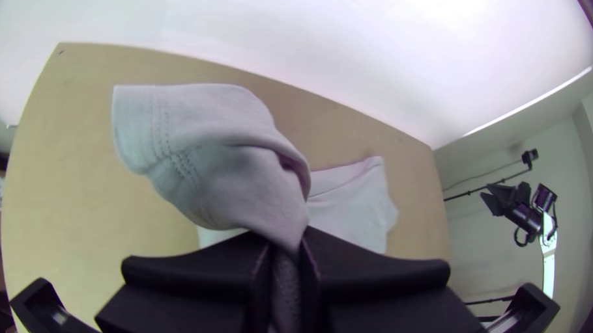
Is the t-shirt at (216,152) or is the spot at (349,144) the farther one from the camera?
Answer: The spot at (349,144)
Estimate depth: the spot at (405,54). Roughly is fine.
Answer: 0.41 meters
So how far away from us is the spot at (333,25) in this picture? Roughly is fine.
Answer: 0.33 meters
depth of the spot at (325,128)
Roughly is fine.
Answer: 0.46 meters
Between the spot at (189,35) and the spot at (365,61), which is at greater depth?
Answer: The spot at (365,61)
